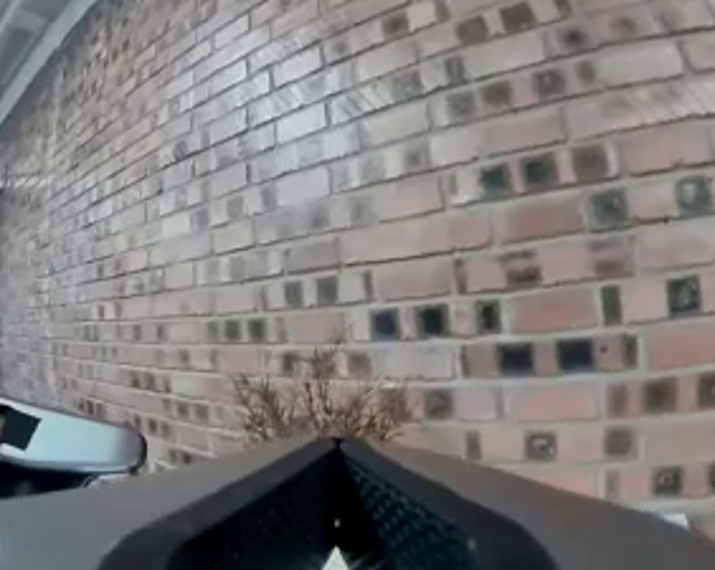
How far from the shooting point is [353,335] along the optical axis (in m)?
0.607

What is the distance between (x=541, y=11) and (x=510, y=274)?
1.269ft

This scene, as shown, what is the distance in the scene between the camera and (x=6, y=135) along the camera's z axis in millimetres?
1687

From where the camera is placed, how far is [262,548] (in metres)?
0.078

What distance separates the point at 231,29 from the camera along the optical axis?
73.8cm

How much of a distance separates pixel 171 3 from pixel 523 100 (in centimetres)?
101.6

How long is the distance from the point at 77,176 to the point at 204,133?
2.305 feet

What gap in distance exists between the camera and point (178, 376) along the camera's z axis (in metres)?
0.822

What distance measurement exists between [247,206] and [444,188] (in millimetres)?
384

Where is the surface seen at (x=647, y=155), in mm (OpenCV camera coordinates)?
(368, -156, 403)

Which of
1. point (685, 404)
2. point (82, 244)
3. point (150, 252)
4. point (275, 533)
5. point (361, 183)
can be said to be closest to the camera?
point (275, 533)

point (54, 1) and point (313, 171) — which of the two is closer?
point (313, 171)

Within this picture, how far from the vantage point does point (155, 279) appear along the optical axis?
85.9cm

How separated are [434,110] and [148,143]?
2.488ft

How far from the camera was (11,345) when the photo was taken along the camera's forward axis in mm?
1504

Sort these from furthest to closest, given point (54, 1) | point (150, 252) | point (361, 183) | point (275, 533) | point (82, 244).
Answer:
point (54, 1) → point (82, 244) → point (150, 252) → point (361, 183) → point (275, 533)

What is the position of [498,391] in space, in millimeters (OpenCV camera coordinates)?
(192, 147, 504)

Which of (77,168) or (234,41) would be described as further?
(77,168)

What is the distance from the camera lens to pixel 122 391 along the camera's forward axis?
3.107 feet

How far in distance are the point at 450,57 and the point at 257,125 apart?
0.386m

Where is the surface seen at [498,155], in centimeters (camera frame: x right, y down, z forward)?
(19.6, -17.6, 49.6)

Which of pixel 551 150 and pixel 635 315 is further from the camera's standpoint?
pixel 551 150

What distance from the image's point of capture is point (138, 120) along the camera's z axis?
0.911m
